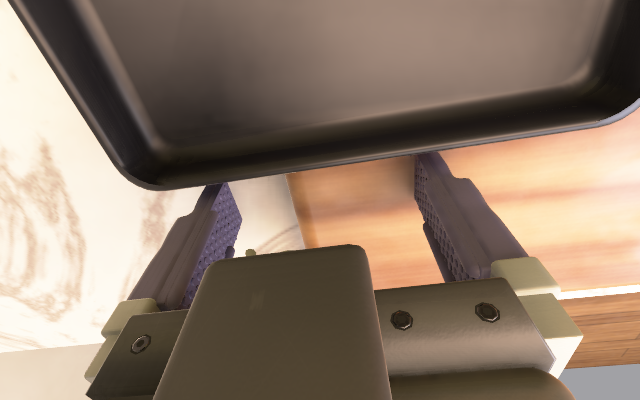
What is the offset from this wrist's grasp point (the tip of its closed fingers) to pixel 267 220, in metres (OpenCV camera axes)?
(-0.036, 0.020, 0.045)

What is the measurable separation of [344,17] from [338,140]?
0.04m

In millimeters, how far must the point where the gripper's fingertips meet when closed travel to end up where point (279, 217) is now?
55

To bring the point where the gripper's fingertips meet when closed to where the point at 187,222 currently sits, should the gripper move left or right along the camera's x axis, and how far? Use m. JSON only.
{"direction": "left", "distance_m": 0.056}

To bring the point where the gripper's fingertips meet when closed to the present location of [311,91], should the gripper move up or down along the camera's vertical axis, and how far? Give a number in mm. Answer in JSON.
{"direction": "up", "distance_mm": 38}

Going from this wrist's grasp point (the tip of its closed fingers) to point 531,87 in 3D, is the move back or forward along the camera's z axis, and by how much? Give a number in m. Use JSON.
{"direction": "back", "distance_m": 0.035}

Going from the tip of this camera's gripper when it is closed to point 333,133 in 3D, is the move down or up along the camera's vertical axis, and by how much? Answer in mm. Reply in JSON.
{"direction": "up", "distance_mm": 23}

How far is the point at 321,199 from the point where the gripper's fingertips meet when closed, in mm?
8

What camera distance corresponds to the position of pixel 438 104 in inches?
5.01

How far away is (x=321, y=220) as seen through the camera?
171mm

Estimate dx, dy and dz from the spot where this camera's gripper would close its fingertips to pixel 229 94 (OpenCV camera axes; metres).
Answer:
(-0.039, -0.037, -0.033)

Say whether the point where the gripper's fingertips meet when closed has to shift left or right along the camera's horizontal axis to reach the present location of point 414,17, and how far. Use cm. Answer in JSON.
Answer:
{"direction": "right", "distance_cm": 3.3}

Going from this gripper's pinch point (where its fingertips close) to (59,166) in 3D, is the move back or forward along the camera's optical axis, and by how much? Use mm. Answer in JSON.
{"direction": "forward", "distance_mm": 22}

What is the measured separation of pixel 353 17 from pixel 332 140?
46 millimetres

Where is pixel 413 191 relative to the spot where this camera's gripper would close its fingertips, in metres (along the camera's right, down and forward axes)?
(0.049, 0.002, 0.001)

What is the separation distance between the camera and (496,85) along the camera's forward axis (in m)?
0.12

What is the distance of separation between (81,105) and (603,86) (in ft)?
0.63

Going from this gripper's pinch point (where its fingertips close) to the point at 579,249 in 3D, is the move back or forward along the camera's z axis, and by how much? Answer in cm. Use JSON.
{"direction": "forward", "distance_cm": 2.5}

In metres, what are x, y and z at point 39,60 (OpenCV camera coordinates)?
(-0.136, -0.068, 0.146)

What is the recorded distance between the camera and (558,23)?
4.33 inches
